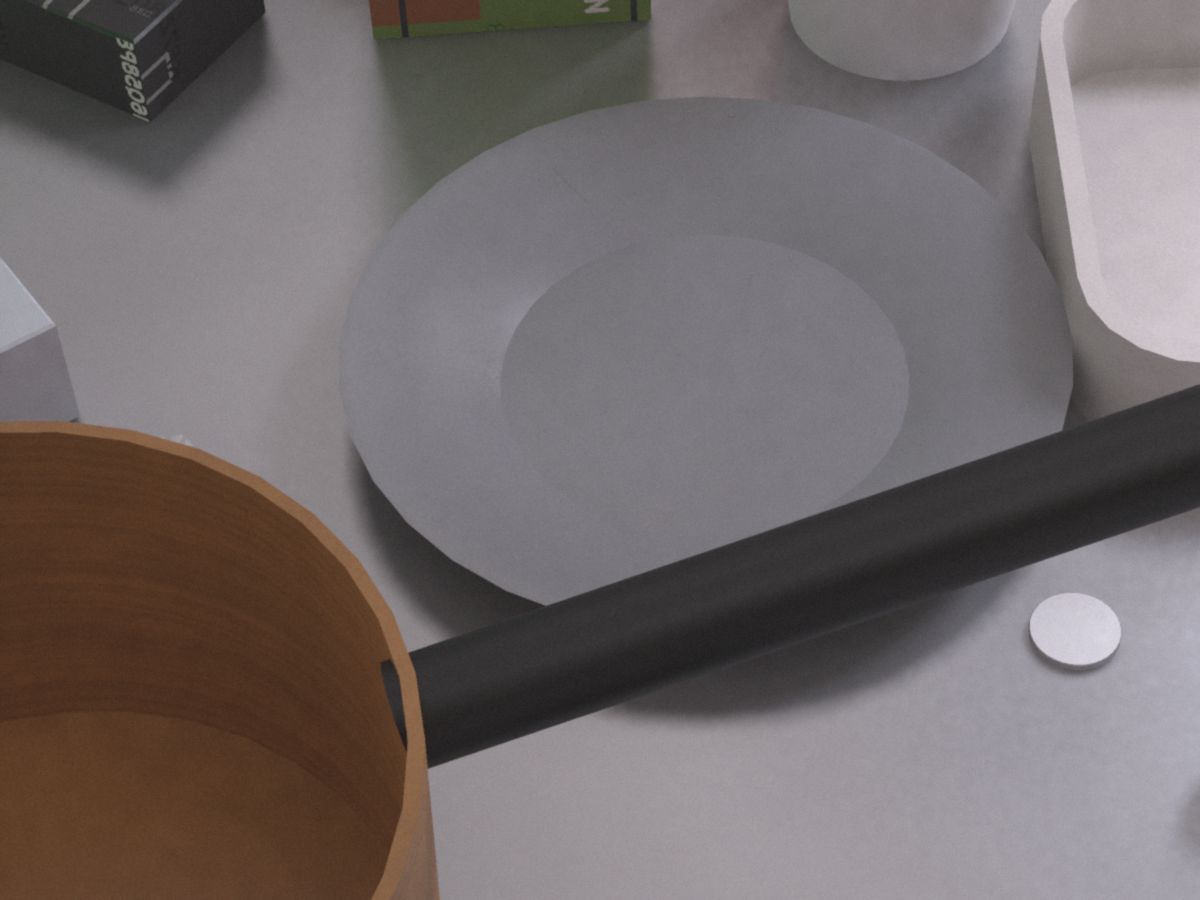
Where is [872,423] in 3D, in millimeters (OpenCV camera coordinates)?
(66, -6, 655)

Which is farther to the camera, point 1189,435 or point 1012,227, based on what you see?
point 1012,227

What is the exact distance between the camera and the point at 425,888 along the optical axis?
0.494m

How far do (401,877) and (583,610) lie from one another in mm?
61

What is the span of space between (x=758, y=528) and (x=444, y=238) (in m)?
0.117

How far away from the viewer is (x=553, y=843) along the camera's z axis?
58.4 cm

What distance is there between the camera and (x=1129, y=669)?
0.609 metres

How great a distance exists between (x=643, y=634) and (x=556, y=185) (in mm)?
231

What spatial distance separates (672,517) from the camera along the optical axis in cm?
63.7

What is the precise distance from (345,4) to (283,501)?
0.282m

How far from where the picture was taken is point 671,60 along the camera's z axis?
29.55 inches

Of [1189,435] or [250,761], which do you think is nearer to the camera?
[1189,435]

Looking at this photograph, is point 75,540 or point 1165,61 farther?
point 1165,61

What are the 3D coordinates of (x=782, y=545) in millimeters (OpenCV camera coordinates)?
(33, 17, 497)

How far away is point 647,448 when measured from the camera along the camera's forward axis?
65.2 cm

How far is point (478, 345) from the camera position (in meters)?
0.672

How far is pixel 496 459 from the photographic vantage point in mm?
647

